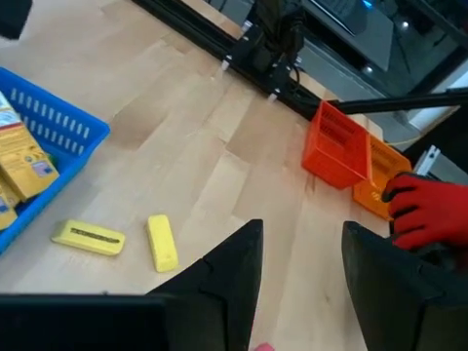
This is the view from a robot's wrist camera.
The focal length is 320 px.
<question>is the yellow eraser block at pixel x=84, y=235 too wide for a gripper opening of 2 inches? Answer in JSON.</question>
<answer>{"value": false}</answer>
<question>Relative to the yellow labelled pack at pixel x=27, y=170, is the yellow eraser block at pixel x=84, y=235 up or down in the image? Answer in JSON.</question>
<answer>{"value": "down"}</answer>
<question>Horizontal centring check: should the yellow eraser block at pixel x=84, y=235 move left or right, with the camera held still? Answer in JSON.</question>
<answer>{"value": "right"}</answer>
